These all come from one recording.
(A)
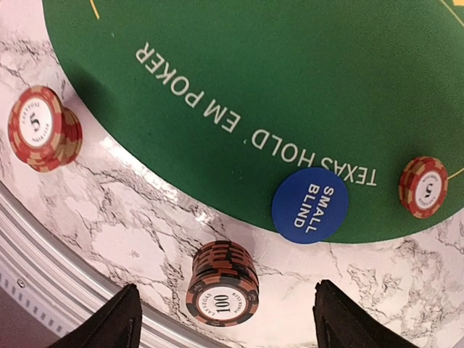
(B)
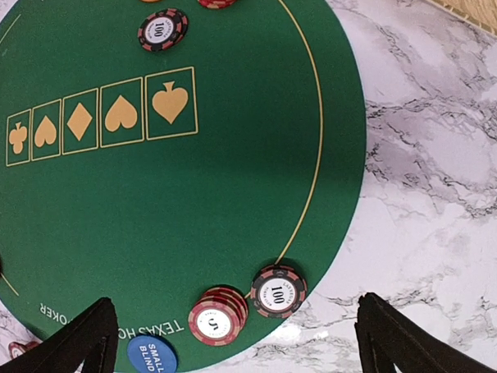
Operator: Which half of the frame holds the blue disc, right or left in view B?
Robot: Left.
